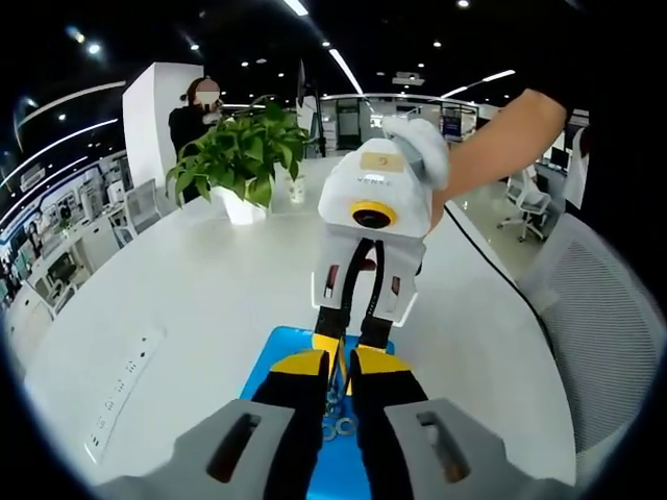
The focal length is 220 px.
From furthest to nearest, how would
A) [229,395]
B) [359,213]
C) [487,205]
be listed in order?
[487,205] > [229,395] > [359,213]

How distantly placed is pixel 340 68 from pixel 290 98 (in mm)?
1403

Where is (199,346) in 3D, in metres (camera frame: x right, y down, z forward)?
(-0.191, 0.133, 0.240)

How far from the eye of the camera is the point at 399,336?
0.820 ft

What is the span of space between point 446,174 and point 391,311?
103 millimetres

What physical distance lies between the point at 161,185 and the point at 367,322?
3227mm

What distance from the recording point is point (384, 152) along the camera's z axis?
0.12m

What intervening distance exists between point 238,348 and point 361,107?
6.16 meters

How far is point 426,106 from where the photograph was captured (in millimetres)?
4486

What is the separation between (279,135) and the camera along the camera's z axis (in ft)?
1.56

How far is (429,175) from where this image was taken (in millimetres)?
124

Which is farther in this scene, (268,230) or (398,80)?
(398,80)

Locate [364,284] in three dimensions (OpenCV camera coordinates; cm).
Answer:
(4.2, 5.4, 34.0)

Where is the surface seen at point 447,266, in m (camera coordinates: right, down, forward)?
(0.198, 0.028, 0.362)

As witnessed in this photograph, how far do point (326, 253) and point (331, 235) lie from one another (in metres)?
0.01

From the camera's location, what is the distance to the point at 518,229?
78.47 inches

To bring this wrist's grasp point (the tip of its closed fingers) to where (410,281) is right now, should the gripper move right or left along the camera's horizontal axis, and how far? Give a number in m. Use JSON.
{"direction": "right", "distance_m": 0.051}

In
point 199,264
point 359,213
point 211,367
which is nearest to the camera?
point 359,213

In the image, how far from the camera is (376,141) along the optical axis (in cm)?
12.5

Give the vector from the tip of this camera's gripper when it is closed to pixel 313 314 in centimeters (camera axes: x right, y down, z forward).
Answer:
(-3.7, 3.0, 17.9)

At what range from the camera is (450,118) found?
435.5 cm

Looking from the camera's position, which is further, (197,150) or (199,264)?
(197,150)

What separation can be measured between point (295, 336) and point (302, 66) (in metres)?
1.82

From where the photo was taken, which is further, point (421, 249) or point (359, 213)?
point (421, 249)

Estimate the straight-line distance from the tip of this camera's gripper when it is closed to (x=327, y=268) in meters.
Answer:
0.07

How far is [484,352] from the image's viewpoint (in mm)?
205

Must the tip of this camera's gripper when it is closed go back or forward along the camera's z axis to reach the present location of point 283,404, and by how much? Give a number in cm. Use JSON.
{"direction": "back", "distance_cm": 5.7}
